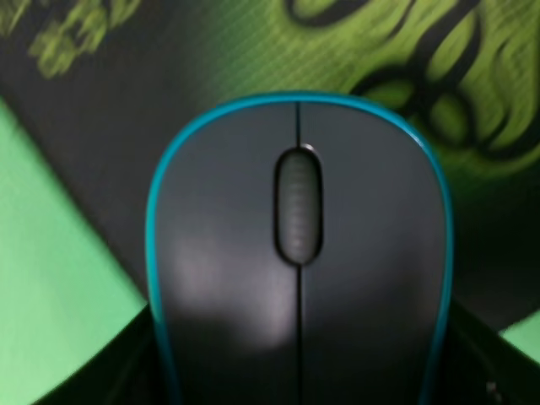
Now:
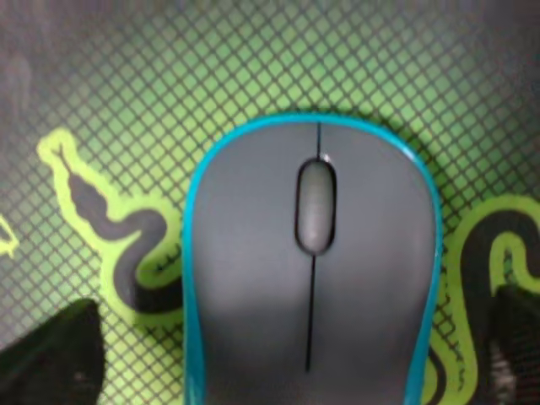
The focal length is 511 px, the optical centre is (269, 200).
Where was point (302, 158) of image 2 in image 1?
moved
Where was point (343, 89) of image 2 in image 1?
out of view
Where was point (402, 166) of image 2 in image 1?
moved
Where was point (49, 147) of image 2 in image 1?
out of view
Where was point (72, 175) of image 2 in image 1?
out of view
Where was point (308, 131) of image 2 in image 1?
moved
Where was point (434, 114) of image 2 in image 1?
out of view
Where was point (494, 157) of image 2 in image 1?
out of view
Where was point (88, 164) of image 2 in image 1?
out of view
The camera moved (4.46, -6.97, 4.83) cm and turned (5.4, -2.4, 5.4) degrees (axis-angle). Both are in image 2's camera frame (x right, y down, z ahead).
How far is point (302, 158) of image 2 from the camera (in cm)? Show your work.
In image 1: it moved, so can't triangulate
Estimated depth ≈ 11.0 cm
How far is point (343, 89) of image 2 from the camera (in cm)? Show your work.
In image 1: out of view, so can't triangulate
Estimated depth ≈ 12.8 cm
